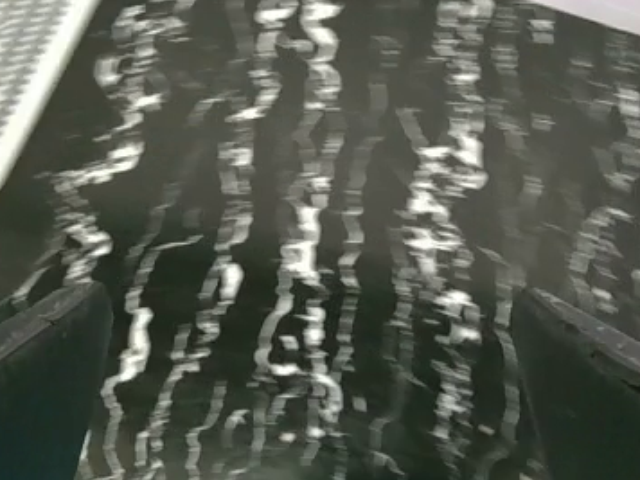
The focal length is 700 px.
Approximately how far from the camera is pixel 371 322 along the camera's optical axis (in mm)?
543

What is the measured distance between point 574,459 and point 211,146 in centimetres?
47.0

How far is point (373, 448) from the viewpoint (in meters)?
0.52

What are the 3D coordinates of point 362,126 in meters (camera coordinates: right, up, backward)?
(0.036, 0.096, -0.592)

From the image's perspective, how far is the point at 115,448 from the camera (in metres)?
0.48

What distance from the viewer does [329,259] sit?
0.55 m

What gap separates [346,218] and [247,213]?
8.0cm

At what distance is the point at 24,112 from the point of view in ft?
1.39

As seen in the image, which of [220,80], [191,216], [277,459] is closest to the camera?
[277,459]

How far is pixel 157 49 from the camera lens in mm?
570

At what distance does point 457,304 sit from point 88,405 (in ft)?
1.48

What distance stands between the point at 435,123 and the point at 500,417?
25.2cm

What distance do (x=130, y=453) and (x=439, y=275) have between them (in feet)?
0.88

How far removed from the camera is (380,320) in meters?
0.55

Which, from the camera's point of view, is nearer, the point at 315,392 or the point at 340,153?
the point at 315,392

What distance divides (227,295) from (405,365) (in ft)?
0.48

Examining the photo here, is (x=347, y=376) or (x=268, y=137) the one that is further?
(x=268, y=137)

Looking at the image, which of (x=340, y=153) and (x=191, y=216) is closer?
(x=191, y=216)

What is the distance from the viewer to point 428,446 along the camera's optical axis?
52.5 cm

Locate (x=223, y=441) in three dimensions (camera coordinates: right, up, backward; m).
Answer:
(-0.067, -0.140, -0.493)

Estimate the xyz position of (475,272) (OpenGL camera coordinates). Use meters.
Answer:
(0.128, -0.026, -0.577)

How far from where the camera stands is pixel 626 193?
636mm

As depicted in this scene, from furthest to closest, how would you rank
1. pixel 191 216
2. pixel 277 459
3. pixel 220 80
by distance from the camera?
1. pixel 220 80
2. pixel 191 216
3. pixel 277 459
